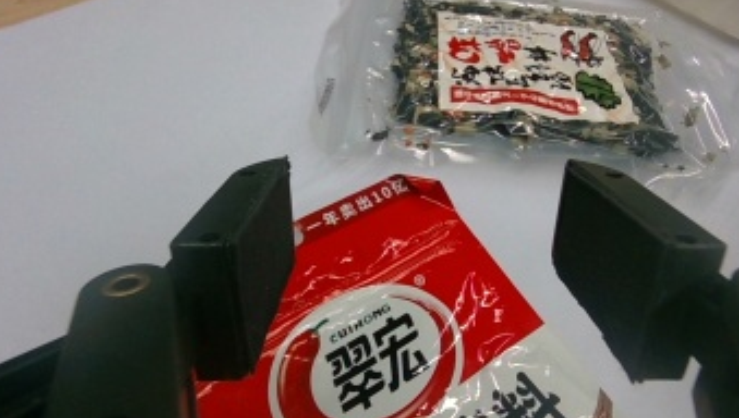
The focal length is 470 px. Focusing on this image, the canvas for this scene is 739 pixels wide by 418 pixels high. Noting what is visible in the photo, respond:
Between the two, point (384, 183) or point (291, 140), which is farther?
point (291, 140)

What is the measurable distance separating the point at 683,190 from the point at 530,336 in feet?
0.46

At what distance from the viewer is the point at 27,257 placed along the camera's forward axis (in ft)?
0.73

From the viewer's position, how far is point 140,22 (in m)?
0.33

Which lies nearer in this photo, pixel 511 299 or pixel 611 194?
pixel 611 194

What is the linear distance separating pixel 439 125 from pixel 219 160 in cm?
12.3

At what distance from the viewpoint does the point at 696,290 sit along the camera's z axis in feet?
0.24

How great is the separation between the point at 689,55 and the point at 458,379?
0.28 metres

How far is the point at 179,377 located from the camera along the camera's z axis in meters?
0.06

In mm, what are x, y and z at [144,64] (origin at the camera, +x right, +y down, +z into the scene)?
(-140, -91, 305)

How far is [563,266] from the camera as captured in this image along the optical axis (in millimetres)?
104

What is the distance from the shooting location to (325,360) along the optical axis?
197mm

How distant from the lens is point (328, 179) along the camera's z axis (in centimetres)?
25.7

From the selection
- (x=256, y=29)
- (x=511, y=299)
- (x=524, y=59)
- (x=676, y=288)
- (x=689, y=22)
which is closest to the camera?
(x=676, y=288)

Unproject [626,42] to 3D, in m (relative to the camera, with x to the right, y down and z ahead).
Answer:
(0.181, -0.117, 0.323)

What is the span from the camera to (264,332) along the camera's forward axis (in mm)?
89

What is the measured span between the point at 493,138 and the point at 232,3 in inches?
8.55

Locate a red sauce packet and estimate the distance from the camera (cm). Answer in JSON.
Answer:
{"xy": [393, 369], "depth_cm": 19.8}
